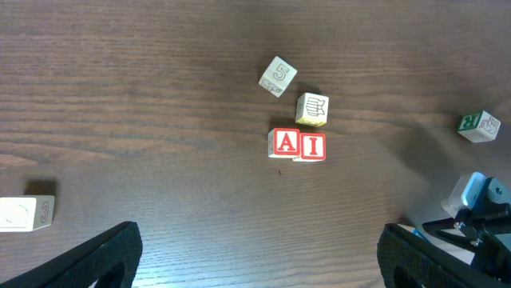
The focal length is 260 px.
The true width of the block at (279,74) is 30 millimeters.
